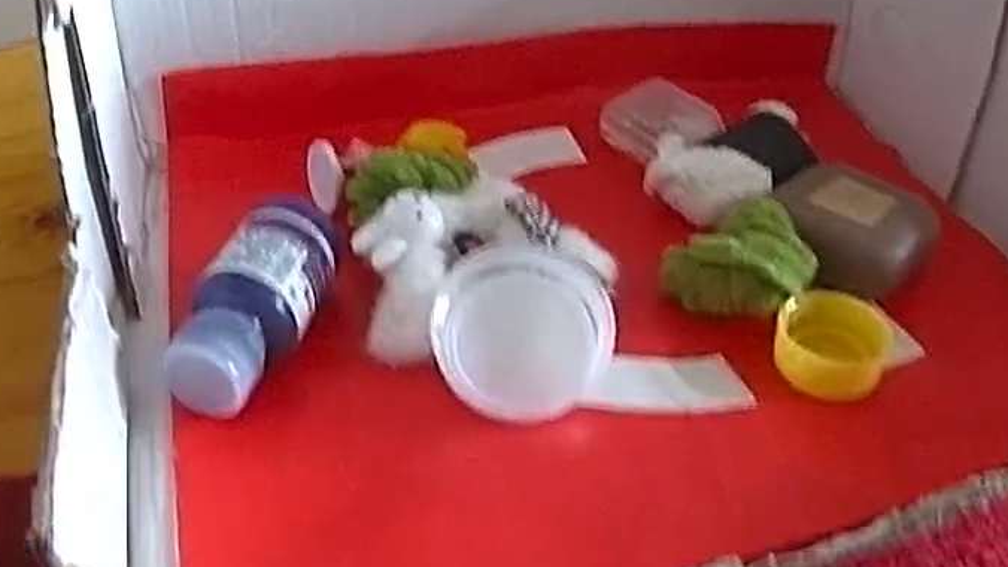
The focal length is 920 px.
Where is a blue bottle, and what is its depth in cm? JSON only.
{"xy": [255, 305], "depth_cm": 20.7}
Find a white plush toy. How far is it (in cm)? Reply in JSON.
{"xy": [409, 257], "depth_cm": 22.2}
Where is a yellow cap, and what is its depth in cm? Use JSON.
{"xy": [834, 342], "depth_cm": 21.9}
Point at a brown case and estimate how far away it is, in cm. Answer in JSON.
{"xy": [859, 230], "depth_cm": 23.1}
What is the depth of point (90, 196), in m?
0.21
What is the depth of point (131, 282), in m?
0.23
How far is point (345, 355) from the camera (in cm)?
22.3
